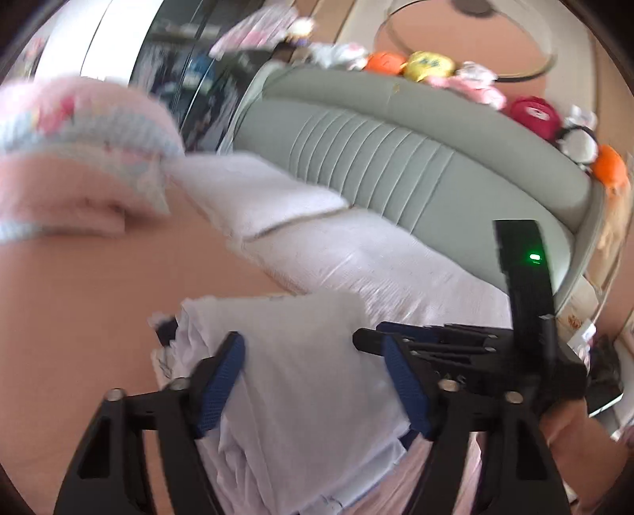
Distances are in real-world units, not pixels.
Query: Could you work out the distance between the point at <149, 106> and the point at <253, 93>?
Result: Roughly 0.845 m.
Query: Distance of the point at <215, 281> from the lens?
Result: The camera is 0.377 m from the point at <215, 281>.
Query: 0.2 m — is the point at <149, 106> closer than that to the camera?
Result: No.
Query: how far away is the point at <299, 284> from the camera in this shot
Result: Roughly 0.425 m from the viewpoint.
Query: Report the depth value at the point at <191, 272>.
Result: Close to 0.371 m.
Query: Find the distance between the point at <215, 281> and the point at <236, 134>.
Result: ~1.002 m
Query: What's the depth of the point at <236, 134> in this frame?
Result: Roughly 1.052 m.
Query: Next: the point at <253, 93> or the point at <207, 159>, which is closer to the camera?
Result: The closer one is the point at <207, 159>.
